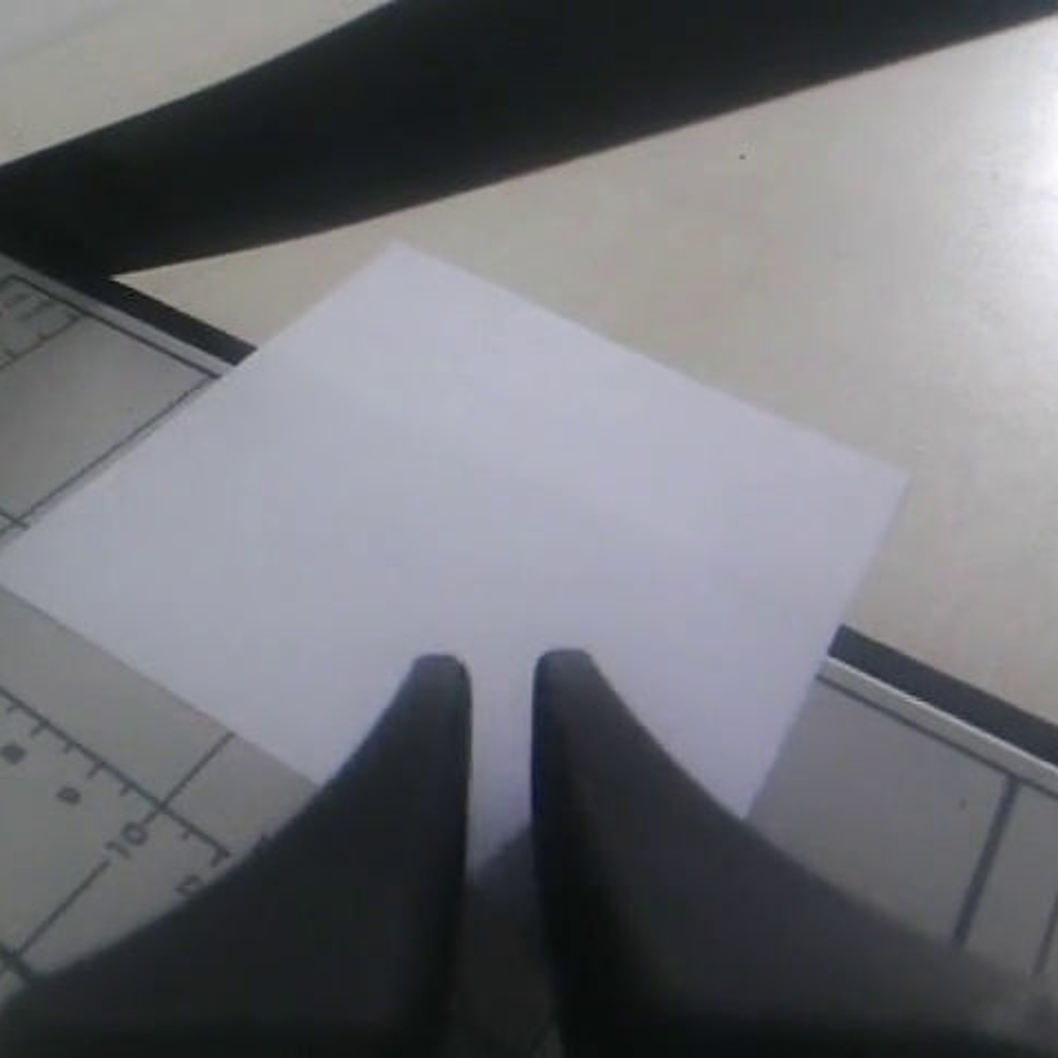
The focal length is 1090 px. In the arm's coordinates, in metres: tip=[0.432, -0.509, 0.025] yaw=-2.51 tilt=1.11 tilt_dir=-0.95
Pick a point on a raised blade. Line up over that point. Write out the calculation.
Raised blade: pixel (468, 113)
Spot straight below the gripper: (508, 952)
Offset right in the image ≈ -0.007 m
Offset up in the image ≈ 0.065 m
Image right, in the arm's axes = (cos(yaw), sin(yaw)) = (cos(-2.51), sin(-2.51)) = (-0.807, -0.590)
Image up, in the arm's axes = (-sin(yaw), cos(yaw)) = (0.590, -0.807)
Move = offset right × image right + offset up × image up = -0.007 × (-0.807, -0.590) + 0.065 × (0.590, -0.807) = (0.044, -0.048) m
Goal = tip + move = (0.432, -0.509) + (0.044, -0.048) = (0.476, -0.557) m
Length of the move = √(0.044² + (-0.048)²) = 0.065 m
Already lined up (within 0.02 m)? 0.065 ≥ 0.02, so no
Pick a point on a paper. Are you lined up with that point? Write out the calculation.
Paper: pixel (468, 490)
Spot straight below the gripper: (508, 952)
Offset right in the image ≈ -0.007 m
Offset up in the image ≈ 0.067 m
Image right, in the arm's axes = (cos(yaw), sin(yaw)) = (cos(-2.51), sin(-2.51)) = (-0.807, -0.590)
Image up, in the arm's axes = (-sin(yaw), cos(yaw)) = (0.590, -0.807)
Move = offset right × image right + offset up × image up = -0.007 × (-0.807, -0.590) + 0.067 × (0.590, -0.807) = (0.045, -0.050) m
Goal = tip + move = (0.432, -0.509) + (0.045, -0.050) = (0.477, -0.559) m
Length of the move = √(0.045² + (-0.050)²) = 0.067 m
Lined up (within 0.02 m)? 0.067 ≥ 0.02, so no
